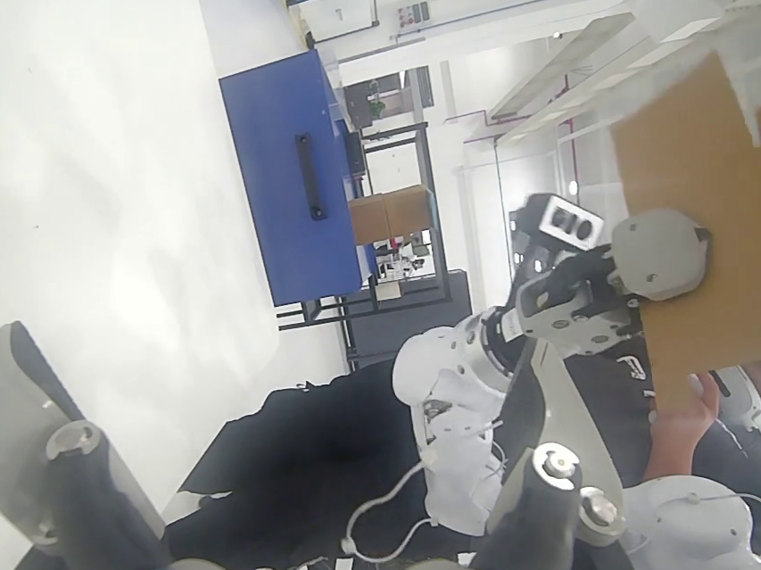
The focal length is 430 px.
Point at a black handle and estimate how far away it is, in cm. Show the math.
Location: (300, 138)
Endpoints: (300, 134), (319, 219)
Apparent size = √((319 - 300)² + (219 - 134)²) = 87 px
Physical size ≈ 13.9 cm
Depth = focal length × physical size / apparent size = 430 × 13.9 / 87 = 68.7 cm
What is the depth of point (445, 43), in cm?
556.7
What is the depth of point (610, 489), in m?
0.086
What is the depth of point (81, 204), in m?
0.307
